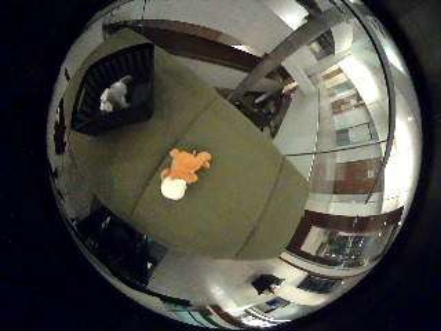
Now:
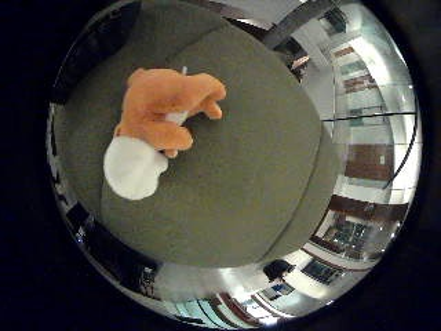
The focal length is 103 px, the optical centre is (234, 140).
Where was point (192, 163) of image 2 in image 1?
[195, 186]
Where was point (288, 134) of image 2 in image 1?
[248, 171]
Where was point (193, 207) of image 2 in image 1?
[194, 207]
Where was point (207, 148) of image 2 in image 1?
[202, 179]
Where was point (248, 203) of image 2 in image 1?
[222, 208]
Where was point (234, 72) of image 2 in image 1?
[217, 140]
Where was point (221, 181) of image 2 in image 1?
[208, 194]
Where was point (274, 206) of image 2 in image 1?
[240, 212]
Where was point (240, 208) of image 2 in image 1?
[218, 210]
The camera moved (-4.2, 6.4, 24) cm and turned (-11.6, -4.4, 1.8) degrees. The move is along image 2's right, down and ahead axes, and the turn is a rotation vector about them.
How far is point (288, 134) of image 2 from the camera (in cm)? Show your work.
Match in image 1: (248, 171)
Lens distortion: too large to triangulate
Depth by eye ≈ 27.3 cm
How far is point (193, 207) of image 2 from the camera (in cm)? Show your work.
Match in image 1: (194, 207)
Lens distortion: too large to triangulate
Depth by eye ≈ 16.8 cm
